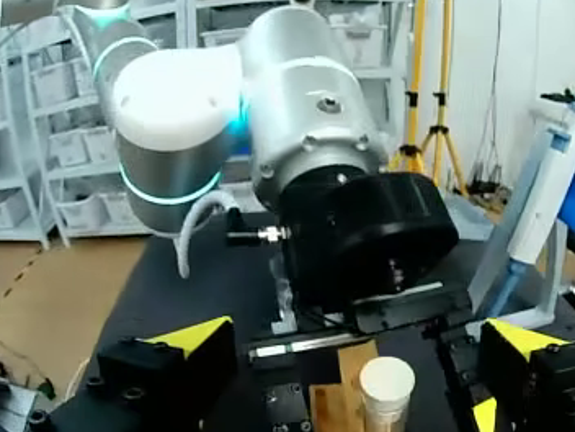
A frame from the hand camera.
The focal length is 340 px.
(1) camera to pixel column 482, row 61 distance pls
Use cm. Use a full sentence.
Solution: The range from the camera to pixel column 482, row 61 is 203.1 centimetres.
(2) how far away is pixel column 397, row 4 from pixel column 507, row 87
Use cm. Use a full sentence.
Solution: A string stretched from pixel column 507, row 87 to pixel column 397, row 4 would measure 114.2 centimetres.
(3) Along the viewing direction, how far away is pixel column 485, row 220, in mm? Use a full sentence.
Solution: Pixel column 485, row 220 sits 542 millimetres from the camera.
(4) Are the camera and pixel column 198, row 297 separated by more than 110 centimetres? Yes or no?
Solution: no
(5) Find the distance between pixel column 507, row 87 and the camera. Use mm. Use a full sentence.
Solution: The camera is separated from pixel column 507, row 87 by 2108 millimetres.
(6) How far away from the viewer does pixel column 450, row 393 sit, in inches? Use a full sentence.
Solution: From the viewpoint of this photo, pixel column 450, row 393 is 6.8 inches away.
